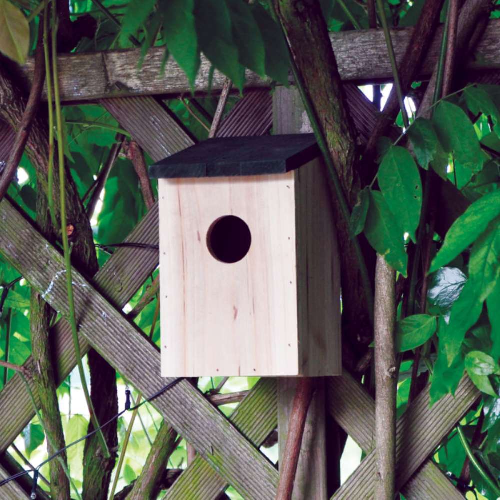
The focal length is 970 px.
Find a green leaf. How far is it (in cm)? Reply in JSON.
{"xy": [401, 188], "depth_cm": 78.0}
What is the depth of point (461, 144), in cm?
78.7
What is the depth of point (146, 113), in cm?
94.8
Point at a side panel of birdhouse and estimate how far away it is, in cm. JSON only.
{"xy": [317, 275], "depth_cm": 82.9}
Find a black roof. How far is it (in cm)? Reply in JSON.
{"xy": [239, 157], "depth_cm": 79.2}
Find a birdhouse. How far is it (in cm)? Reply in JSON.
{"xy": [247, 260], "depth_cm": 79.4}
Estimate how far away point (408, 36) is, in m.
0.878
